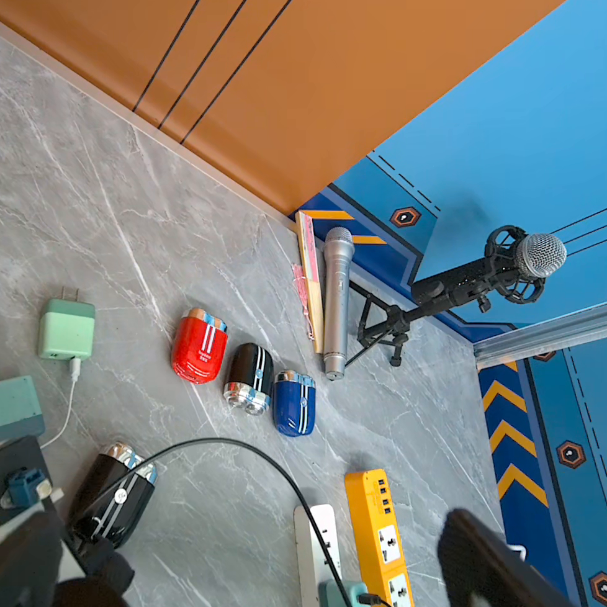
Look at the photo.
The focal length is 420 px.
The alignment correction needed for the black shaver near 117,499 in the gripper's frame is 10.8 cm left and 19.7 cm down.
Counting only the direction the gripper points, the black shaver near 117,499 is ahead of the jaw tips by 16.7 cm.
